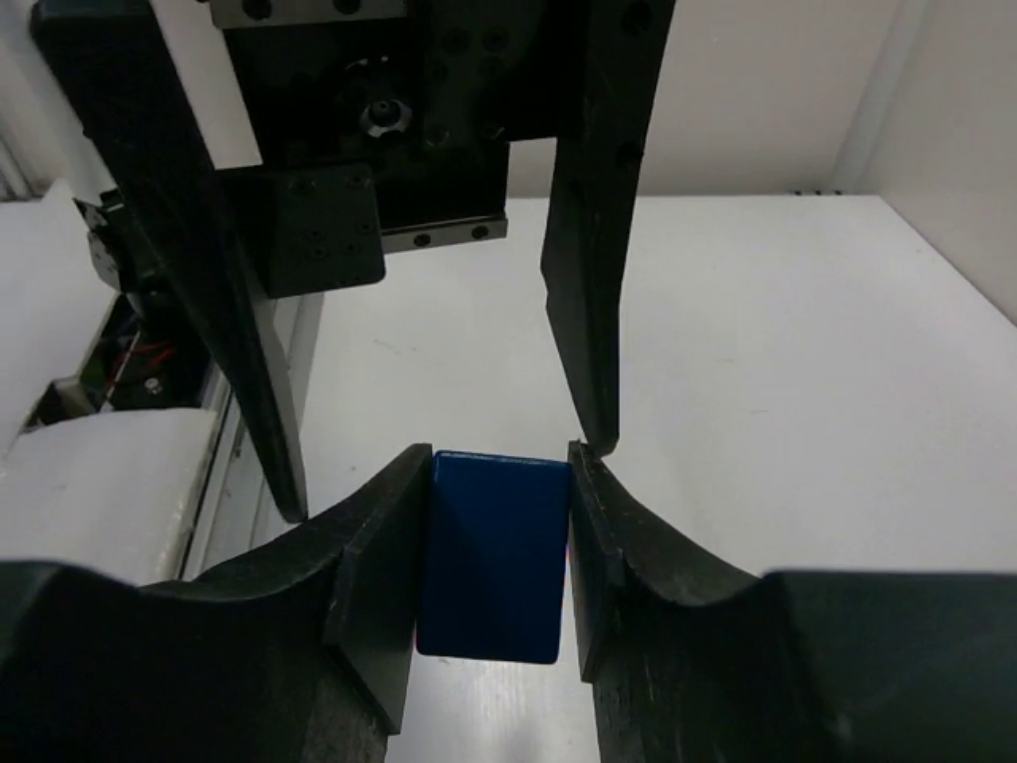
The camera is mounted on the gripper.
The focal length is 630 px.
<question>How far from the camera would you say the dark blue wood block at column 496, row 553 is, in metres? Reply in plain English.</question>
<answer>From the viewpoint of this photo, the dark blue wood block at column 496, row 553 is 0.128 metres away.</answer>
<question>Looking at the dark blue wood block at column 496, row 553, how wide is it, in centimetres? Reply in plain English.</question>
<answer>Edge to edge, the dark blue wood block at column 496, row 553 spans 2.9 centimetres.</answer>
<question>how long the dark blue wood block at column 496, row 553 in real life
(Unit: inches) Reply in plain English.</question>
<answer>At its longest, the dark blue wood block at column 496, row 553 measures roughly 1.6 inches.</answer>
